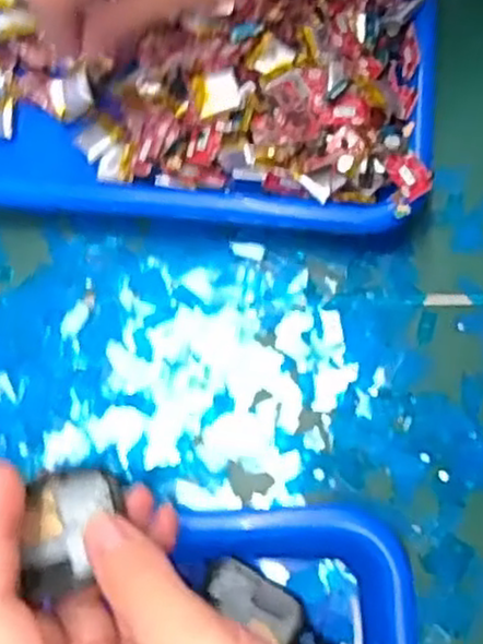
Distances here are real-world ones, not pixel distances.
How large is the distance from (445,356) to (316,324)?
6.1cm

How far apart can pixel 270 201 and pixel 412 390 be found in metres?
0.108

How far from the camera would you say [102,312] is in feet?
1.221

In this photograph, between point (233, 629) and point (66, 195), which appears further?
point (66, 195)

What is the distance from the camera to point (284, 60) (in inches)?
14.47

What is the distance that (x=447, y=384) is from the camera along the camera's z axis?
35.5 centimetres

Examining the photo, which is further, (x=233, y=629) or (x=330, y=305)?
(x=330, y=305)

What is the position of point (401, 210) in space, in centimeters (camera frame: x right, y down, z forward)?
(7.2, -5.0, 33.9)

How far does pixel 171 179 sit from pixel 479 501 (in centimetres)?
20.1

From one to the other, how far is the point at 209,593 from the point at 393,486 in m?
0.089

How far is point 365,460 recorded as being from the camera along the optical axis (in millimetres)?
350

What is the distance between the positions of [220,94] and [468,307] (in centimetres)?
15.4

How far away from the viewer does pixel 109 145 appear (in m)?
0.374

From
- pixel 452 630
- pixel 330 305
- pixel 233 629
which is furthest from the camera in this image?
pixel 330 305

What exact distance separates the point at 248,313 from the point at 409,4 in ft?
0.551

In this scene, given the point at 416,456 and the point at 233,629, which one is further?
the point at 416,456

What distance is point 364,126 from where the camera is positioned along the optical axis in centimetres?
35.6

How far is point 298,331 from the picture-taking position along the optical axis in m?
0.364

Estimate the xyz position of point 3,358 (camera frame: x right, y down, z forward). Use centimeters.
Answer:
(-10.8, 1.5, 37.0)

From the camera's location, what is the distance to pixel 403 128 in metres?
0.350

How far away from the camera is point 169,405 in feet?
1.184

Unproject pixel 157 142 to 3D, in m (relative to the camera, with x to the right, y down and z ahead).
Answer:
(-0.040, -0.086, 0.366)

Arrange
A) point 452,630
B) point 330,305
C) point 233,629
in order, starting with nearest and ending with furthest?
point 233,629 → point 452,630 → point 330,305
